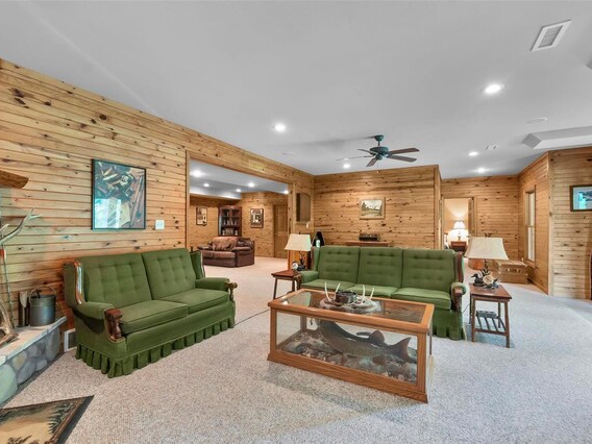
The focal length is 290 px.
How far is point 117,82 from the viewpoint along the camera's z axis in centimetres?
310

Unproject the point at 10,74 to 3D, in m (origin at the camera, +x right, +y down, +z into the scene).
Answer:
(-2.66, -1.38, 2.80)

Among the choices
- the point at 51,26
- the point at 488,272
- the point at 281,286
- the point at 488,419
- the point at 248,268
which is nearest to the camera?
the point at 488,419

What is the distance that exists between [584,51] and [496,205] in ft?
22.9

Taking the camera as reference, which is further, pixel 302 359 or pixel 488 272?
pixel 488 272

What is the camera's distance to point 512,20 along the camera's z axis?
1.99 metres

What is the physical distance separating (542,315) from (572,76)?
3.28 m

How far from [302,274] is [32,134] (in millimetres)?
3394

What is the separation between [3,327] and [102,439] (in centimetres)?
139

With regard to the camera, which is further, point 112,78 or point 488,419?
point 112,78

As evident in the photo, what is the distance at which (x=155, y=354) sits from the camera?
2.81 meters

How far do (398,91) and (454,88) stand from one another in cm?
59

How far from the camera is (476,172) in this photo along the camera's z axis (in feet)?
25.9

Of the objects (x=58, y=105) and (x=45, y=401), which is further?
(x=58, y=105)

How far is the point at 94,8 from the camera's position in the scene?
2.04 meters

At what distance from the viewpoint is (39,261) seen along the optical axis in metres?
2.94

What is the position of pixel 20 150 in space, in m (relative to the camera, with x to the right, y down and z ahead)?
(-2.62, -0.68, 2.85)

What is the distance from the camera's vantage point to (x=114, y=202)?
3.51 m

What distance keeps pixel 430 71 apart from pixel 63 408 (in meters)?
4.12

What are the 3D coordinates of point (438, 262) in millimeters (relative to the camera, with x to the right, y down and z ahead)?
(1955, 550, 3855)

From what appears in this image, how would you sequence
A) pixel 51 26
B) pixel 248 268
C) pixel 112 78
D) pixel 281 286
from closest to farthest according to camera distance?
pixel 51 26 < pixel 112 78 < pixel 281 286 < pixel 248 268

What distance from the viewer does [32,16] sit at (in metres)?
2.15

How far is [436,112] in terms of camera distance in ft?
12.2
